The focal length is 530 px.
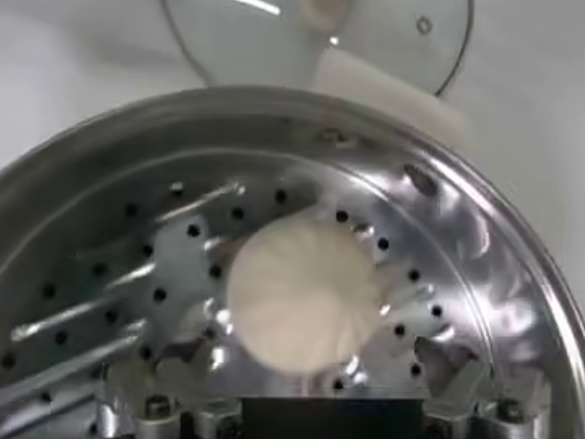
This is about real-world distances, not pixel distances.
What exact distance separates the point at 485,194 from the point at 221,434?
0.491ft

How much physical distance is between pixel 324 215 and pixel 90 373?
0.460 ft

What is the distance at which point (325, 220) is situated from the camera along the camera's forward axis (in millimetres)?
286

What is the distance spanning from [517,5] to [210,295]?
1.399 ft

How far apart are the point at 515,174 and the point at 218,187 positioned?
1.046ft

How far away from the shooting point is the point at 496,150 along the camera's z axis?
1.584ft

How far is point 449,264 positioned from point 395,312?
1.58 inches

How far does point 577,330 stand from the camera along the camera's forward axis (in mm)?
228

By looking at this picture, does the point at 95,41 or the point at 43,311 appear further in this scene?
the point at 95,41

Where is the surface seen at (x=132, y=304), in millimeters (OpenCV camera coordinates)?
(-78, 42, 260)

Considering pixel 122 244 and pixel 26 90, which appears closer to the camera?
pixel 122 244

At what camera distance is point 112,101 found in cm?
41.5

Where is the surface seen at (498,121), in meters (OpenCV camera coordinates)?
(0.188, -0.090, 0.487)

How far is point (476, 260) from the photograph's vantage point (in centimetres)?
26.8

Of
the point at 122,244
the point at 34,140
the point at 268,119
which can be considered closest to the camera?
the point at 268,119

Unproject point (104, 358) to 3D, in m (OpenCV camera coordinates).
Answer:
(-0.090, 0.066, 0.253)

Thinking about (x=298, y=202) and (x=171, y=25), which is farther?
(x=171, y=25)

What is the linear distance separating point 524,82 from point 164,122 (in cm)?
40.4

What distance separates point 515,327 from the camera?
26.9 centimetres

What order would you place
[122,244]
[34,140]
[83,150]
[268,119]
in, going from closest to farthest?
[83,150]
[268,119]
[122,244]
[34,140]

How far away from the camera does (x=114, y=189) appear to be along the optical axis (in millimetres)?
262

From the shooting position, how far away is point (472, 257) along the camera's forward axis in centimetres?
26.9

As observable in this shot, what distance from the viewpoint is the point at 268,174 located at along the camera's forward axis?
28.4 centimetres
